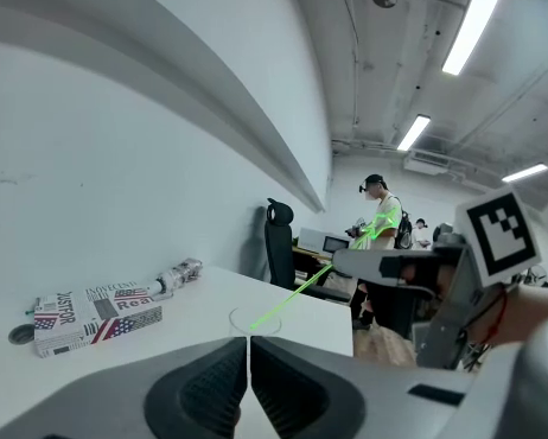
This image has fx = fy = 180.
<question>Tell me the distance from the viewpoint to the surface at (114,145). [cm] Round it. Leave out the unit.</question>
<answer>35</answer>
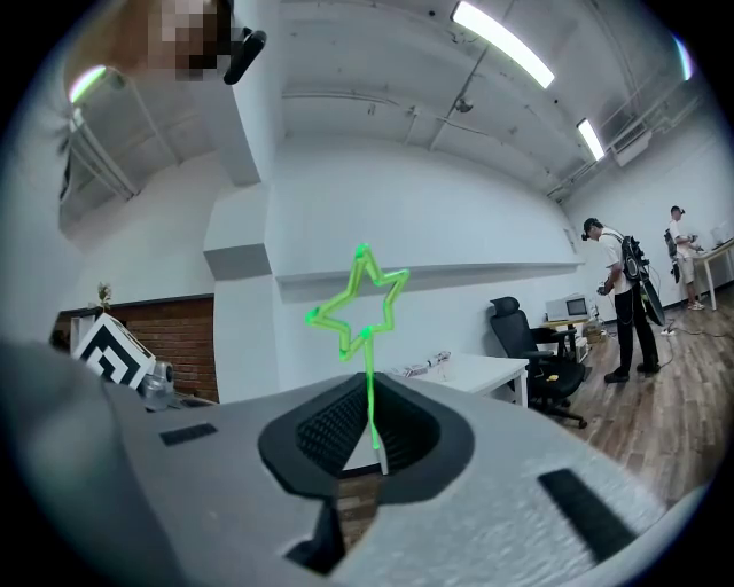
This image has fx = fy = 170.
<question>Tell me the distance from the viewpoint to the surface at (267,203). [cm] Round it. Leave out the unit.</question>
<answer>99</answer>
